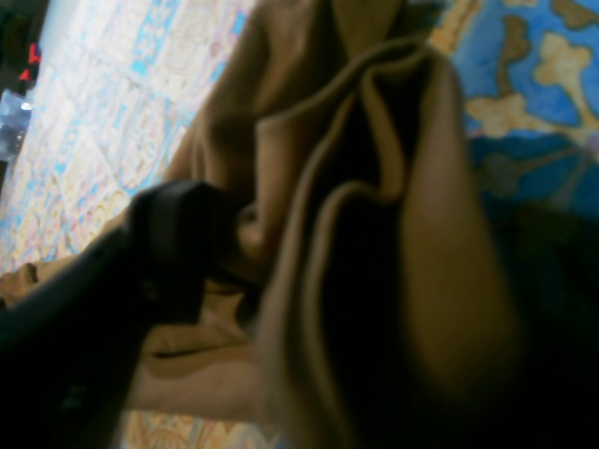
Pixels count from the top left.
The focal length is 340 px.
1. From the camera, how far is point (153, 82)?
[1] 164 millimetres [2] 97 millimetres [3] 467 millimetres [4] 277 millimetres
[4] 277 millimetres
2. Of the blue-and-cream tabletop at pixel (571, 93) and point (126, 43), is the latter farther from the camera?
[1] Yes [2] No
[1] Yes
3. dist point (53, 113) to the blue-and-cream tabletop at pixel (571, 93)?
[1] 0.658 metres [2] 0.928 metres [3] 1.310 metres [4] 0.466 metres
[1] 0.658 metres
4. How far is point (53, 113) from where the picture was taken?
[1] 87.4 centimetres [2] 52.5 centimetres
[2] 52.5 centimetres
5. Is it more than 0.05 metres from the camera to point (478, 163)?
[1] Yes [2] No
[1] Yes
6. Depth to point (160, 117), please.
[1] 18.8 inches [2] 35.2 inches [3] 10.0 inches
[3] 10.0 inches
